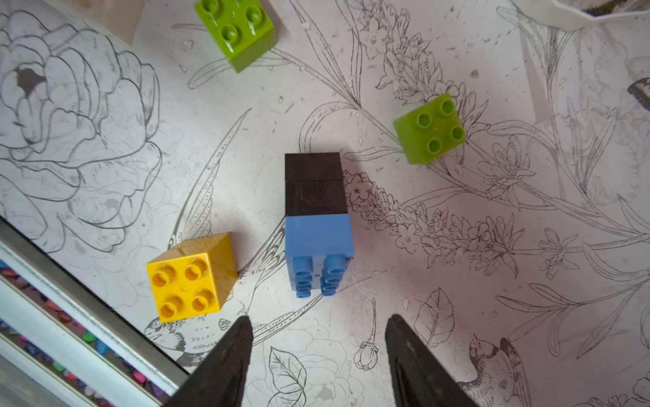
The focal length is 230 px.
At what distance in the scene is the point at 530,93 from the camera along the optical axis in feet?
0.55

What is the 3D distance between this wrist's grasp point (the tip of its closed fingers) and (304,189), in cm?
6.2

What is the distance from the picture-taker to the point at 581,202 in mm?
180

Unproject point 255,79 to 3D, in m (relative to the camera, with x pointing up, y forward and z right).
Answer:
(0.072, 0.148, -0.041)

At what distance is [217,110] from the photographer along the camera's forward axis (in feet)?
0.49

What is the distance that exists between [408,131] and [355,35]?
0.07 m

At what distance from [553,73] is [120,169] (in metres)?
0.31

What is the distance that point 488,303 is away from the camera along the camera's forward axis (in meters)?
0.18

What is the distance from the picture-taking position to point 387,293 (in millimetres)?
174

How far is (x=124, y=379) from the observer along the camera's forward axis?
0.16 metres

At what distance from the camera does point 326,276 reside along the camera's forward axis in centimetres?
11.7

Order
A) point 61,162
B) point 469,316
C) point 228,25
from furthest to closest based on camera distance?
point 469,316
point 61,162
point 228,25

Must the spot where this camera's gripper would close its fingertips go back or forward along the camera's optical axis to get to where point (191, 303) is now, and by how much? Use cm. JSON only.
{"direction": "forward", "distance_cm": 2.3}

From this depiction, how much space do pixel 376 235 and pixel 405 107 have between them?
86 millimetres

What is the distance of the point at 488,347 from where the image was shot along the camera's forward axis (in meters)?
0.19

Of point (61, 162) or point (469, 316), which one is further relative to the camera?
point (469, 316)

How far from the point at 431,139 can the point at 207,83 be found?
144 millimetres

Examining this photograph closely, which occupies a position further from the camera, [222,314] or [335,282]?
[222,314]

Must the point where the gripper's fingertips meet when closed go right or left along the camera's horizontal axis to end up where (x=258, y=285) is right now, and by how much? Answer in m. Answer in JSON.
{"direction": "left", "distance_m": 0.045}

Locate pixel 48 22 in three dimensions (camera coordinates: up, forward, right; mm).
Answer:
(97, 134, -160)

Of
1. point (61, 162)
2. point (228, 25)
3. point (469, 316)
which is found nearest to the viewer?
point (228, 25)

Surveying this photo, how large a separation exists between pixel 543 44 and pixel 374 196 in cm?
15.8

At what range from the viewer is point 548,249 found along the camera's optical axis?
7.18 inches

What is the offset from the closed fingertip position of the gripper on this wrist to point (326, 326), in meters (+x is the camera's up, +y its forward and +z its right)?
(-0.038, 0.077, 0.005)

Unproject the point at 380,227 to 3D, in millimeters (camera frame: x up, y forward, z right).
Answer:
(-19, 168, 45)

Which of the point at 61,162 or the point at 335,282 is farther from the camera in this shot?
the point at 61,162

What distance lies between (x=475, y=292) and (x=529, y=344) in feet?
0.23
